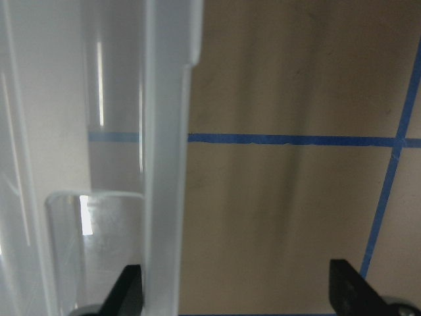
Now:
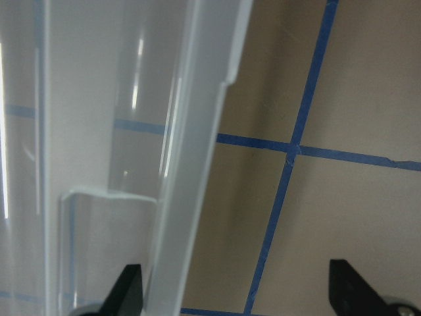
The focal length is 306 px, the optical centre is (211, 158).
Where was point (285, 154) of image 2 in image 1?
[391, 149]
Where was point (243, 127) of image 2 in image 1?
[348, 127]
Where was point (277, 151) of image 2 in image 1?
[382, 147]
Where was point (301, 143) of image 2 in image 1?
[407, 136]
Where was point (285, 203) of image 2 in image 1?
[390, 198]
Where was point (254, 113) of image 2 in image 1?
[359, 112]
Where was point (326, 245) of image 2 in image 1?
out of view
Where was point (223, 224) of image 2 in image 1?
[329, 225]
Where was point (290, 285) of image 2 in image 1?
[395, 279]
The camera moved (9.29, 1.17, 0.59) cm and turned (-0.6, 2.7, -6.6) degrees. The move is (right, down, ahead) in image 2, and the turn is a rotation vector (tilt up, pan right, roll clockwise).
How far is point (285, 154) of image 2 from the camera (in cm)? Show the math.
Same point in image 1: (391, 149)
Lens distortion: small
Corrected for the turn = (391, 149) rotated by (0.6, -2.7, 6.6) degrees = (372, 165)
Disparity in x = 372 − 285 = 87 px
Pixels from centre = 372 − 211 = 161 px
Depth = (focal length × move right − pixels from centre × move ahead) / disparity = (306 × 9.29 − 161 × 0.59) / 87 = (2842.74 − 94.99) / 87 = 2747.75 / 87 = 31.6 cm
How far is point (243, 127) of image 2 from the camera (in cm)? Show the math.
Same point in image 1: (348, 127)
Lens distortion: small
Corrected for the turn = (348, 127) rotated by (0.6, -2.7, 6.6) degrees = (334, 139)
Disparity in x = 334 − 243 = 91 px
Pixels from centre = 334 − 211 = 123 px
Depth = (focal length × move right − pixels from centre × move ahead) / disparity = (306 × 9.29 − 123 × 0.59) / 91 = (2842.74 − 72.57) / 91 = 2770.17 / 91 = 30.4 cm
